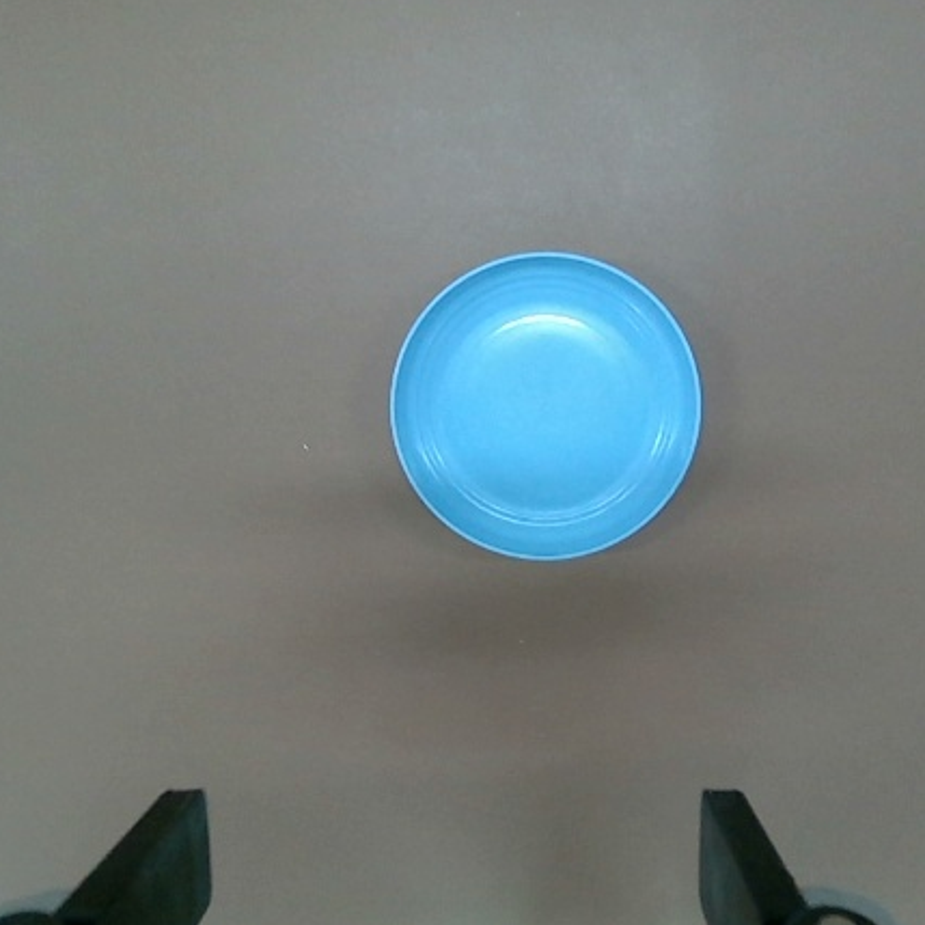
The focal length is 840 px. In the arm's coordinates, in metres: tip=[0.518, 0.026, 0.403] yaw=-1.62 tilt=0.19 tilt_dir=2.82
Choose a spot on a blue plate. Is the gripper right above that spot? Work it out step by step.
Blue plate: at (546, 408)
Where the gripper would land: (523, 424)
Error right in the picture ≈ 0.015 m
Error up in the picture ≈ 0.011 m
Picture right, in the arm's axes = (cos(yaw), sin(yaw)) = (cos(-1.62), sin(-1.62)) = (-0.049, -0.999)
Picture up, in the arm's axes = (-sin(yaw), cos(yaw)) = (0.999, -0.049)
Move = error right × picture right + error up × picture up = 0.015 × (-0.049, -0.999) + 0.011 × (0.999, -0.049) = (0.010, -0.016) m
Target = tip + move = (0.518, 0.026) + (0.010, -0.016) = (0.528, 0.010) m
Length of the move = √(0.010² + (-0.016)²) = 0.019 m
Lined up (within 0.02 m)? 0.019 < 0.02, so yes
